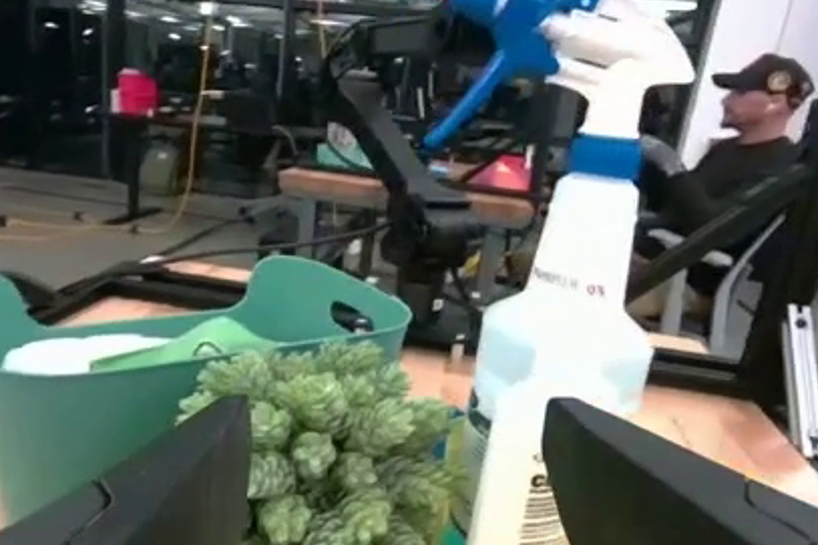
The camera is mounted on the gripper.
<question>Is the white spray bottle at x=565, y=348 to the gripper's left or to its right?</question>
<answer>To line up with the white spray bottle at x=565, y=348, the gripper must shift right.</answer>
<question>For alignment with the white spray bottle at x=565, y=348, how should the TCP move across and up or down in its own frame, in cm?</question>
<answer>Aligning the claw with the white spray bottle at x=565, y=348 in the gripper's own frame takes 9.2 cm to the right and 6.6 cm down.</answer>
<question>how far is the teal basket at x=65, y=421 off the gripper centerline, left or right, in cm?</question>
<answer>The sideways correction needed to align the end effector with the teal basket at x=65, y=421 is 15.0 cm to the left.</answer>
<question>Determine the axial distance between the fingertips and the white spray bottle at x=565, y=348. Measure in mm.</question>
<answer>To be level with the white spray bottle at x=565, y=348, the gripper must still advance 189 mm.</answer>
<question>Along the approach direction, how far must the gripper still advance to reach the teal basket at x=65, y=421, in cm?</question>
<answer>Measured along the approach axis, the fingertips are short of the teal basket at x=65, y=421 by 18.5 cm.</answer>
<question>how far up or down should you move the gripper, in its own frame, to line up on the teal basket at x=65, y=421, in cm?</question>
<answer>The TCP, moving up or down in gripper coordinates to center on the teal basket at x=65, y=421, needs to go 10.3 cm down.</answer>
